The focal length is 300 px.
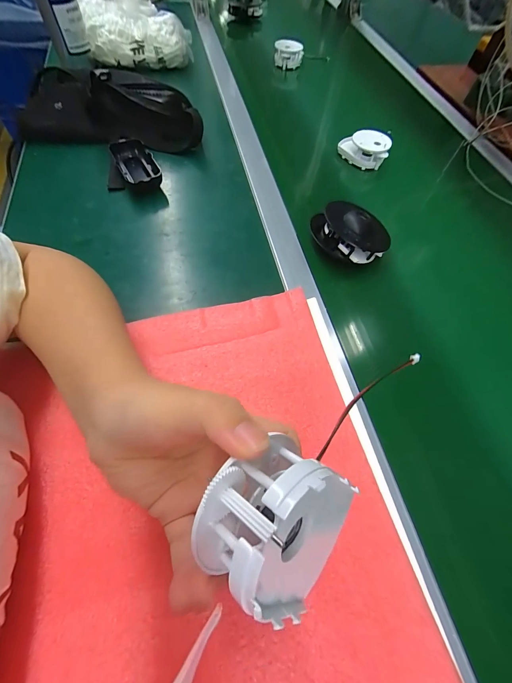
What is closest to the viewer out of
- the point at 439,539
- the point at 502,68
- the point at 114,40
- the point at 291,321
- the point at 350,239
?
the point at 291,321

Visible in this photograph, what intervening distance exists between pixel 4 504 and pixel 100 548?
0.246 feet

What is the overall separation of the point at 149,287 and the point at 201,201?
0.575ft

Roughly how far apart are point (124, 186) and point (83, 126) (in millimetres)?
153

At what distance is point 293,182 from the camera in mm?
1082

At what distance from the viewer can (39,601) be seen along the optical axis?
20.3cm

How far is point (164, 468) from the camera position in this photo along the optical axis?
165mm

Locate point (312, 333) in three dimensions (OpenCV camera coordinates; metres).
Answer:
(0.059, -0.009, 0.311)

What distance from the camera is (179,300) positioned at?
35.3cm

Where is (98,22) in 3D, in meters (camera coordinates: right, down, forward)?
(-0.325, -0.659, 0.610)

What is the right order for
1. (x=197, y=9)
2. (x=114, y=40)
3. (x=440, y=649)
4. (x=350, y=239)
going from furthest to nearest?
(x=197, y=9), (x=114, y=40), (x=350, y=239), (x=440, y=649)

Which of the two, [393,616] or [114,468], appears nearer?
[114,468]

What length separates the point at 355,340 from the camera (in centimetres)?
113.0

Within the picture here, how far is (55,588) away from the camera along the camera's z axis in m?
0.208

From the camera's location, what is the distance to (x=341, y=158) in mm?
521

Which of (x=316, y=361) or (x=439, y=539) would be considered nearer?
(x=316, y=361)

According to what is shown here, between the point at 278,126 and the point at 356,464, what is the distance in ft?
3.180

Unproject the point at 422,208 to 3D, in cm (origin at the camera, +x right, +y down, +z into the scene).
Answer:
(47.8, -38.2, 84.8)

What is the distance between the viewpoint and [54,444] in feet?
0.853

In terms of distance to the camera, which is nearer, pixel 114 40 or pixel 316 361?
pixel 316 361

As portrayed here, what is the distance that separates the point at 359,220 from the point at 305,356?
198 mm

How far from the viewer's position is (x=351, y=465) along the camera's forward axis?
254mm

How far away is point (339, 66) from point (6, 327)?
48.27 inches
